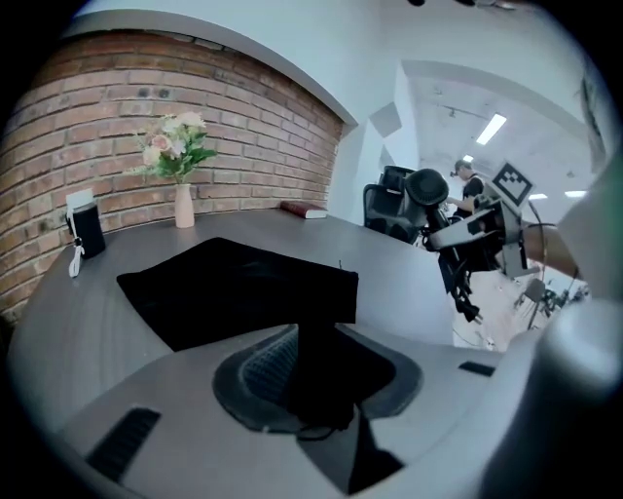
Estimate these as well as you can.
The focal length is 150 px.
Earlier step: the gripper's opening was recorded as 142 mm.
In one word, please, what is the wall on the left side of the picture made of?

Brick

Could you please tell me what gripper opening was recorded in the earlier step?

142 mm

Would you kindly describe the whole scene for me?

A wide, round-edged view shows a grey table with a black item spread across it, next to a brick wall. Some objects stand near the back edge of the table. On the right, there is mechanical equipment, and a person in a cap is in the bright room behind it.

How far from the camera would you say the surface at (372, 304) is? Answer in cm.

Roughly 23.1 centimetres

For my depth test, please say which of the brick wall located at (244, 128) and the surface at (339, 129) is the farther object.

The surface at (339, 129)

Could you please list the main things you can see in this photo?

Table, flowers, vase, black cloth, book, chair, person, robotic equipment

